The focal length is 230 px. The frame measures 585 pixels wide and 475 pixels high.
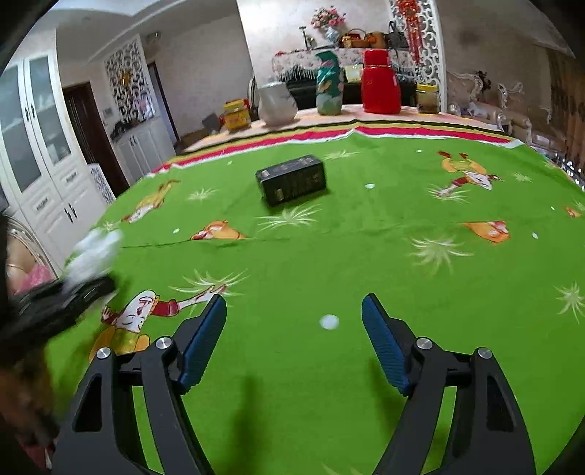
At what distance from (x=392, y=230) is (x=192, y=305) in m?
0.202

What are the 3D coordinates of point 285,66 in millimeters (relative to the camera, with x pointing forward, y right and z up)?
(1771, -87, 1765)

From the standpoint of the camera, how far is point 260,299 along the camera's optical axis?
0.580 ft

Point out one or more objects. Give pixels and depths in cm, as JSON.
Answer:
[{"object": "green cartoon tablecloth", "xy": [421, 292], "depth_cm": 15.1}]

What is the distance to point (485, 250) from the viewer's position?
0.530 ft

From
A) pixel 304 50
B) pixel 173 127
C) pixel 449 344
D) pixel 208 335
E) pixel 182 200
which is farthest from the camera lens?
pixel 173 127

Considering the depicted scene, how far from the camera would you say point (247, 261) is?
21.2 centimetres

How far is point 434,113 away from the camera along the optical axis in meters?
0.582

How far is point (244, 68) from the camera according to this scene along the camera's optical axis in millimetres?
2772

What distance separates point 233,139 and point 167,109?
12.714 ft

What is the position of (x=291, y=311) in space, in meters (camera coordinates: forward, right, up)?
(0.164, -0.002, -0.053)

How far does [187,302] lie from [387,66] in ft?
2.661

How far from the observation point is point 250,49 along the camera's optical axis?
1860mm

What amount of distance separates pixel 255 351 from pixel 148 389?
10.1cm

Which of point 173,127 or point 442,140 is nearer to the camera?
point 442,140

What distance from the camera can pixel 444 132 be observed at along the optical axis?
0.429 metres

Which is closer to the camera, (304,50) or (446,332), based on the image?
(446,332)

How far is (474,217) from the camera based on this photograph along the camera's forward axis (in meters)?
0.197
